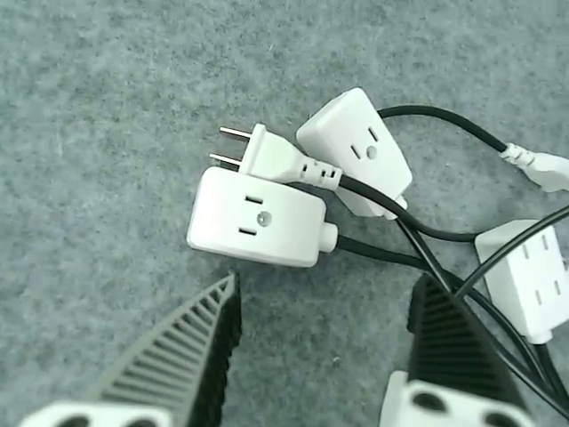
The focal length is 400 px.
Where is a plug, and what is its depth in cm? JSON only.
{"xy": [247, 217], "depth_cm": 14.7}
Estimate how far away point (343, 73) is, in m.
0.200
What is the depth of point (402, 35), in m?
0.218
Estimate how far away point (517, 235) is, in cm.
17.3
